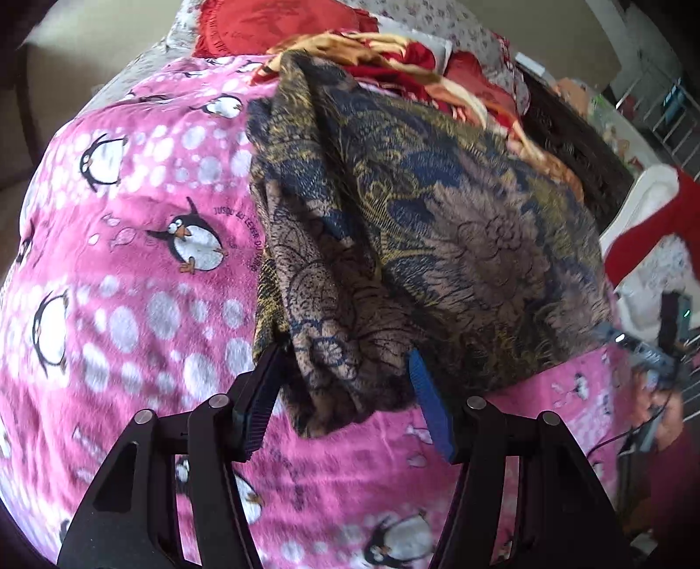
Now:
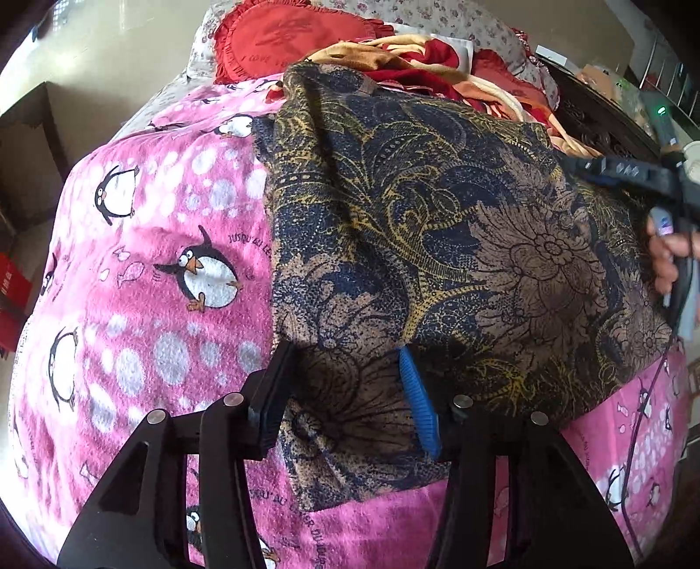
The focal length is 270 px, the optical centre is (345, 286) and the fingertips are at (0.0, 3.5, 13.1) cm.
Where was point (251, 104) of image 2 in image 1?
[234, 85]
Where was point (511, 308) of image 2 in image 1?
[456, 273]
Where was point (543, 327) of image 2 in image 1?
[485, 295]
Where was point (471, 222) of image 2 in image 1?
[427, 199]
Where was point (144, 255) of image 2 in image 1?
[135, 221]
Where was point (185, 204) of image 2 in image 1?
[174, 176]
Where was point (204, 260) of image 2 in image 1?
[192, 228]
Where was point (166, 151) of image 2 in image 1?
[155, 124]
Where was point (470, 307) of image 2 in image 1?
[419, 267]
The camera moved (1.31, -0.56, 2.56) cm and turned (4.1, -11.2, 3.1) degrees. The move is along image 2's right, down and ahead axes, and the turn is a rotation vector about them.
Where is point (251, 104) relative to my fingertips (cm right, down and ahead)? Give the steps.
Same point in image 1: (234, 85)
Lens distortion: too large to triangulate
Depth by eye ≈ 22.8 cm
Right of the camera ≈ -10.1 cm
Down from the camera ≈ -19.4 cm
From the fingertips = (right, down, depth) - fingertips = (-10.1, -19.4, 22.8) - (0.0, 3.5, 13.1) = (-10.1, -22.9, 9.7) cm
Between the fingers? no
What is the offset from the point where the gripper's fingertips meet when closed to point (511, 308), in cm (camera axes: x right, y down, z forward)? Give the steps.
Same point in image 1: (456, 273)
Lens distortion: too large to triangulate
Depth by eye ≈ 13.2 cm
Right of the camera ≈ 9.4 cm
Down from the camera ≈ 1.2 cm
From the fingertips = (right, down, depth) - fingertips = (9.4, 1.2, 13.2) - (0.0, 3.5, 13.1) = (9.4, -2.3, 0.1) cm
Between the fingers? no
